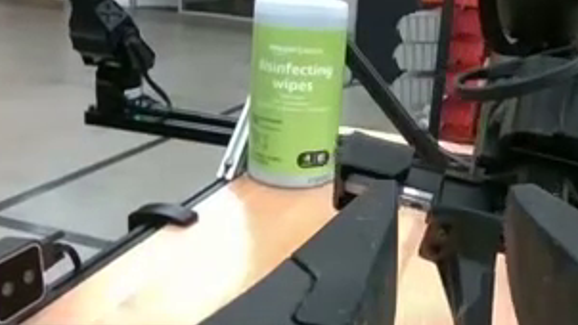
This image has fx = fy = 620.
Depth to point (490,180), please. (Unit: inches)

I'd say 10.8 inches.

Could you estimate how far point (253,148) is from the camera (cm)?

Depth: 73.3 centimetres.

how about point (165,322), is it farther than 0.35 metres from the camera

Yes.

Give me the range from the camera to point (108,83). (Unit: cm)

86.8 centimetres or so.

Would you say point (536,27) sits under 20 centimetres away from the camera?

No.

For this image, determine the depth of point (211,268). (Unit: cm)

The depth is 54.7 centimetres.

